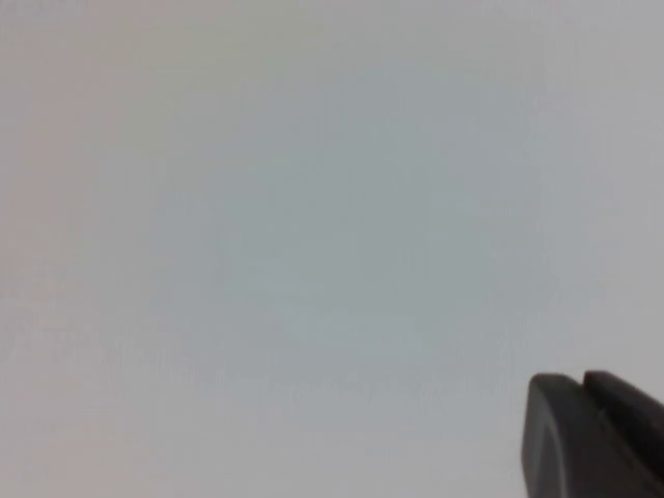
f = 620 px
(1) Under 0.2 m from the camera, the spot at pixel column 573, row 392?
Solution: Yes
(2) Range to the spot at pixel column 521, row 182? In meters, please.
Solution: 0.332 m
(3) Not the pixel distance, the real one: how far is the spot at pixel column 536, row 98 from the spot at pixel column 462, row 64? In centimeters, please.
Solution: 4.4 cm
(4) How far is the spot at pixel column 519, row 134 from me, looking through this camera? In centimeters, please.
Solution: 33.5 cm
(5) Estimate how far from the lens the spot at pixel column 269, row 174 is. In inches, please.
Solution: 13.7 in
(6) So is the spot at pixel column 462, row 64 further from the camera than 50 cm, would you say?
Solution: No
